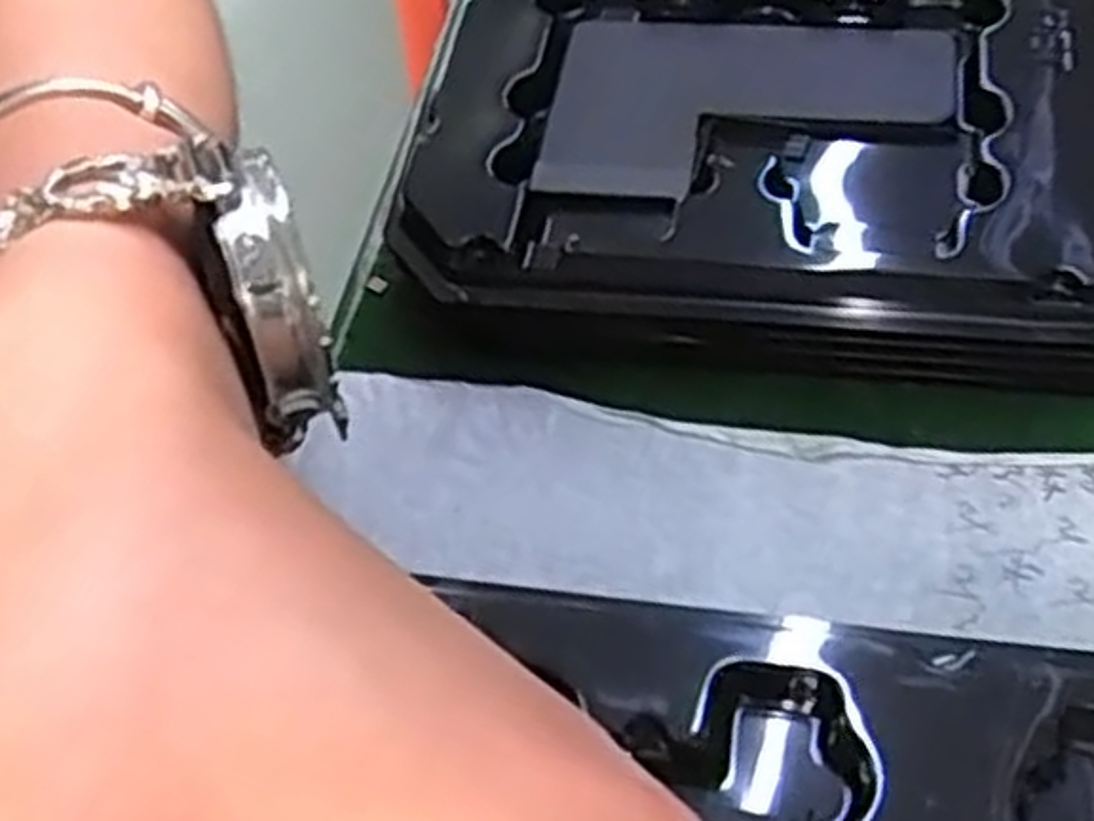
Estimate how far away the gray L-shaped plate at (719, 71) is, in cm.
30.4
